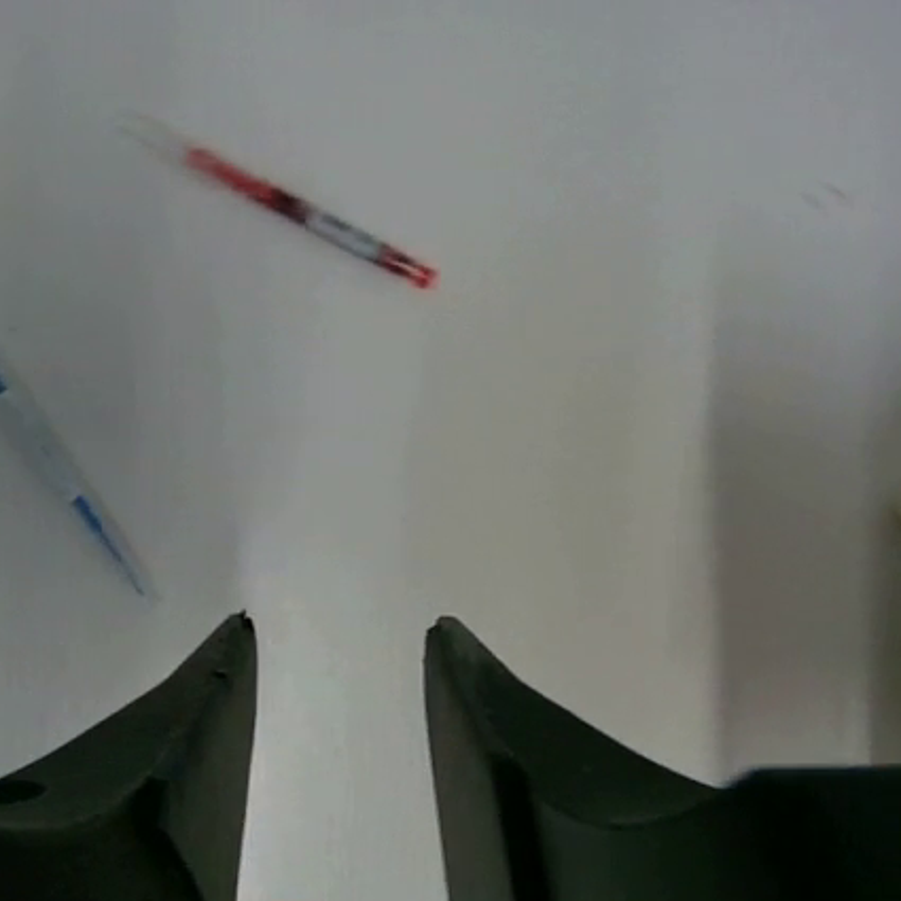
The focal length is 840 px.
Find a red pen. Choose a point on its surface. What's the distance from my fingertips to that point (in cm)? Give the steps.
Where the fingertips would meet: pixel (338, 640), depth ≈ 14.9 cm
Red pen: pixel (143, 128), depth ≈ 33.7 cm
Ahead = object depth - fingertip depth = 33.7 - 14.9 = 18.8 cm
Right of the fingertips ≈ -8.3 cm
Down from the fingertips ≈ -18.0 cm
Total distance = sqrt(ahead^2 + right^2 + down^2) = sqrt(18.8^2 + (-8.3)^2 + (-18.0)^2) = 27.3 cm
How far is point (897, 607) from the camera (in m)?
0.42
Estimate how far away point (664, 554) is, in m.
0.39
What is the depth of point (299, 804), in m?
0.34
